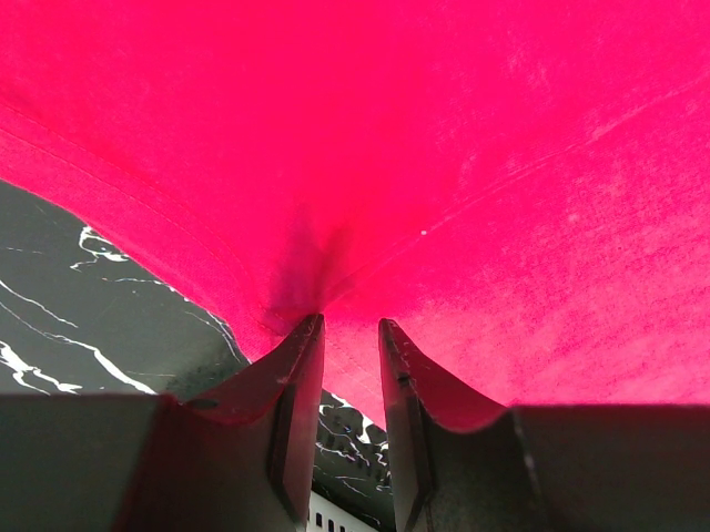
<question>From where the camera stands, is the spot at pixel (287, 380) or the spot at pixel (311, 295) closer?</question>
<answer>The spot at pixel (287, 380).</answer>
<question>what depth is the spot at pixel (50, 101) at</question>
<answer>108 mm.</answer>
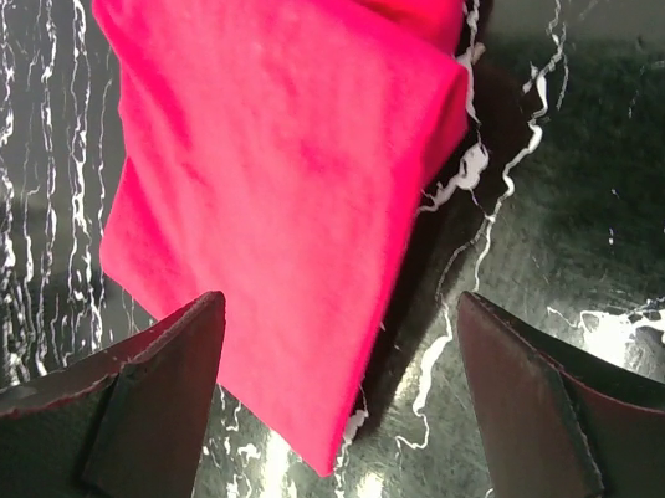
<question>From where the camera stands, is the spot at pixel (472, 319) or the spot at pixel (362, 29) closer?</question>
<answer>The spot at pixel (472, 319).</answer>
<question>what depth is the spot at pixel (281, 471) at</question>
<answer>327 mm.</answer>
